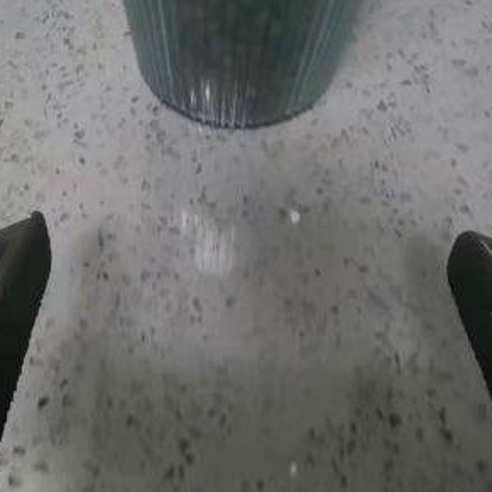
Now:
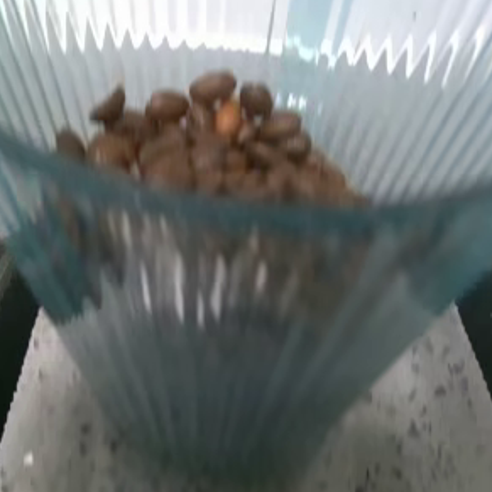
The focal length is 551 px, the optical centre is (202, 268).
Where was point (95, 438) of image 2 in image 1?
[140, 106]
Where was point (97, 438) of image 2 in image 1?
[142, 106]
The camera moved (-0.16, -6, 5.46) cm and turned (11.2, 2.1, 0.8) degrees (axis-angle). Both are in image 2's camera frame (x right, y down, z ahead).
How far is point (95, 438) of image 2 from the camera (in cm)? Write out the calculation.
Same point in image 1: (140, 106)
Lens distortion: small
Without the rotation = (140, 106) rotated by (-11.2, -2.1, -0.8) degrees = (121, 219)
Disparity in y = 219 - 438 = -219 px
Pixels from centre = 219 - 268 = -49 px
Depth = (focal length * move down - pixels from centre * move ahead) / disparity = (551 * (-6) - (-49) * 5.46) / (-219) = (-3306 - (-267.54)) / (-219) = -3038.46 / (-219) = 13.9 cm
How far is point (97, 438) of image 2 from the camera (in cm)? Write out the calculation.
Same point in image 1: (142, 106)
Lens distortion: small
Without the rotation = (142, 106) rotated by (-11.2, -2.1, -0.8) degrees = (123, 218)
Disparity in y = 218 - 438 = -220 px
Pixels from centre = 218 - 268 = -50 px
Depth = (focal length * move down - pixels from centre * move ahead) / disparity = (551 * (-6) - (-50) * 5.46) / (-220) = (-3306 - (-273)) / (-220) = -3033 / (-220) = 13.8 cm
